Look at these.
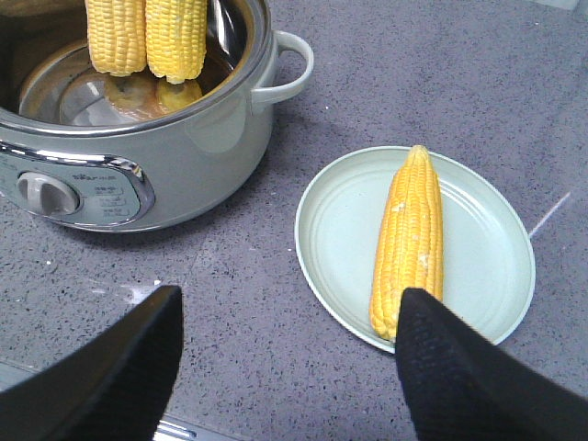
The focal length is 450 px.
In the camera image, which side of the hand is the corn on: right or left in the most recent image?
right
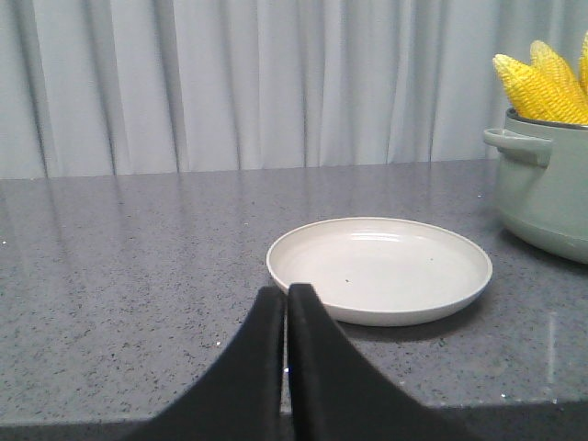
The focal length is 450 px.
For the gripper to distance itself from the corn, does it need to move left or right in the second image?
left
